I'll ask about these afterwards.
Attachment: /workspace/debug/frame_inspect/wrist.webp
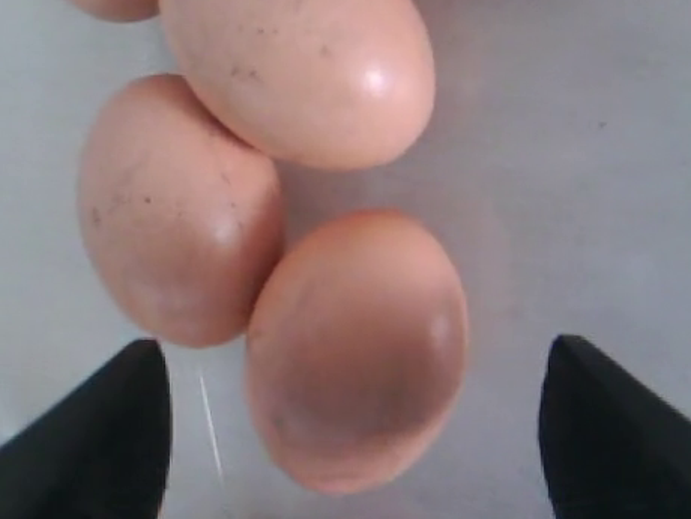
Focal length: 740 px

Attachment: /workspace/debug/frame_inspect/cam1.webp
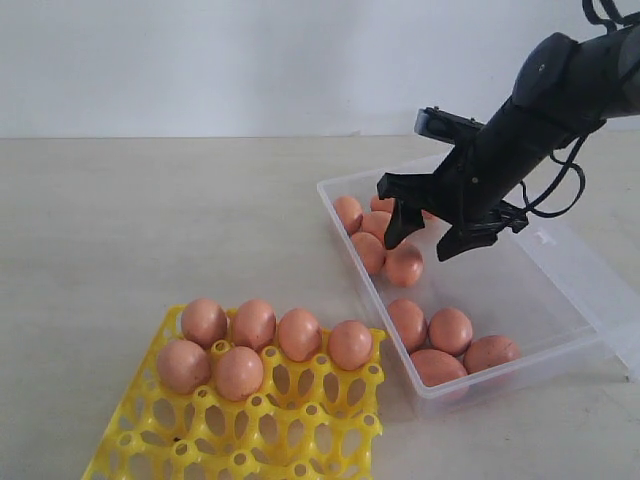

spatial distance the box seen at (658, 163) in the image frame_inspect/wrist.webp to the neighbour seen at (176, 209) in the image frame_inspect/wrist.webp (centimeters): 9.5
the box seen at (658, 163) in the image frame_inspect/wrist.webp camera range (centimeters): 14.5
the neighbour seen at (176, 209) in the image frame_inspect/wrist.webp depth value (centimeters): 14.2
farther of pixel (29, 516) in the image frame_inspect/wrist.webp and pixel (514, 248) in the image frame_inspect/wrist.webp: pixel (514, 248) in the image frame_inspect/wrist.webp
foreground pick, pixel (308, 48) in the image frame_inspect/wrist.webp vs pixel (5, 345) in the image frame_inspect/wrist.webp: pixel (308, 48) in the image frame_inspect/wrist.webp
